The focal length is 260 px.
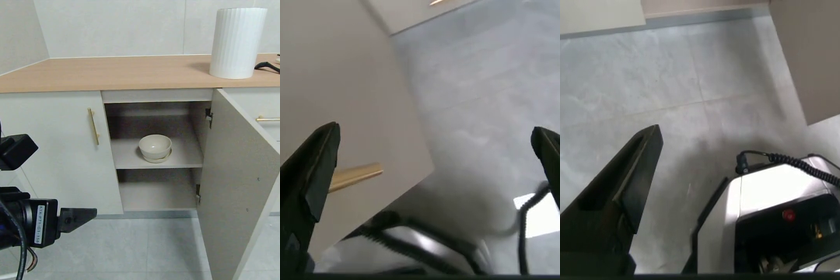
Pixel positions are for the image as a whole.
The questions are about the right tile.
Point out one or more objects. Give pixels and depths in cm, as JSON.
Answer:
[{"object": "grey floor", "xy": [607, 85], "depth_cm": 76.5}]

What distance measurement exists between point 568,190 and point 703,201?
0.372 m

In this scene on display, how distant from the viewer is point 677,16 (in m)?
0.732

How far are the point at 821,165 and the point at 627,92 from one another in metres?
0.566

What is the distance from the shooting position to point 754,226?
548mm

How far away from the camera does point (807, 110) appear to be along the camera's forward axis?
61.4cm

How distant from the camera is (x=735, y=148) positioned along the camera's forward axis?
803 mm

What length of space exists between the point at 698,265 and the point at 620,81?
21.18 inches

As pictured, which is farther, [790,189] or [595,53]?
[595,53]

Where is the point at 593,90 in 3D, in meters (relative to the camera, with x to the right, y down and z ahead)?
(-0.291, -0.138, 0.762)

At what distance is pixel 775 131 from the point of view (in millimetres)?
820

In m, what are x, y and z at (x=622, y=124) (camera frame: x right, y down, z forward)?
(-0.216, -0.045, 0.768)

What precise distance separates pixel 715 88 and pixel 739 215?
1.359ft

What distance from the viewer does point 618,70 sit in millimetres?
772

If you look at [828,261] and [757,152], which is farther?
[757,152]

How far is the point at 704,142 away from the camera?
2.606 ft

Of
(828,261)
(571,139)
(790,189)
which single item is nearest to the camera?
(828,261)

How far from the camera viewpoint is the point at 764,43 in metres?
0.824
